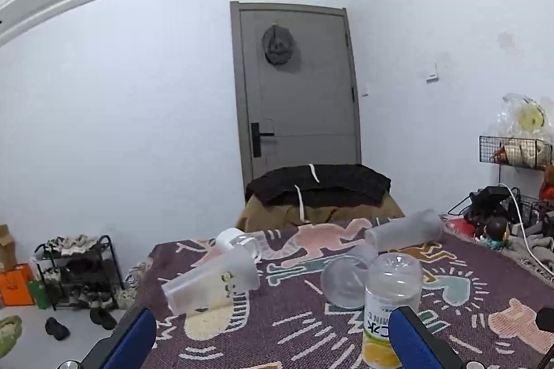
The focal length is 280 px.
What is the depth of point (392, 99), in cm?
143.6
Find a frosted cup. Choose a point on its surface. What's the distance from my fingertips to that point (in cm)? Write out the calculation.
Where the fingertips would meet: pixel (269, 298), depth ≈ 13.1 cm
Frosted cup: pixel (211, 284), depth ≈ 42.9 cm
Forward = object depth − fingertip depth = 42.9 − 13.1 = 29.8 cm
Right of the fingertips ≈ -9.3 cm
Down from the fingertips ≈ 5.8 cm
Distance = √(forward² + right² + down²) = √(29.8² + (-9.3)² + 5.8²) = 31.8 cm
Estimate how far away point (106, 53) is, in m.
1.433
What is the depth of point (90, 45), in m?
1.379
